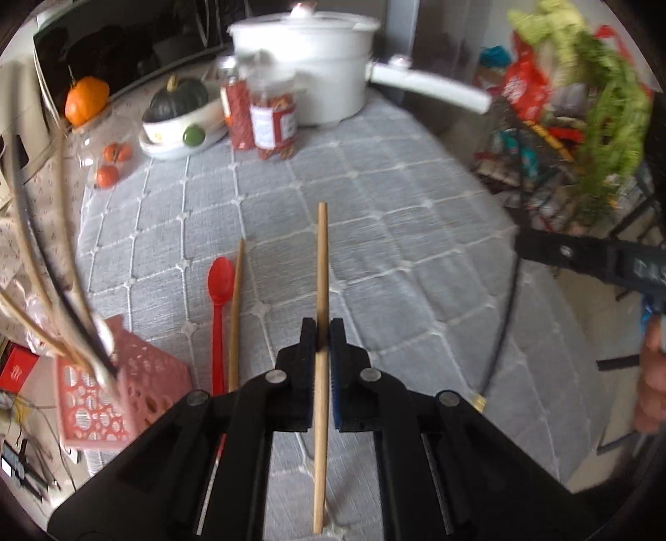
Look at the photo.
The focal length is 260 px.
the pink basket range from camera:
11.1cm.
the point at <298, 48> depth from viewpoint:
23.9cm.
closer to camera (the point at <242, 353> vs the point at <286, 201>):
The point at <242, 353>.
spoon (x, y):
<219, 300>
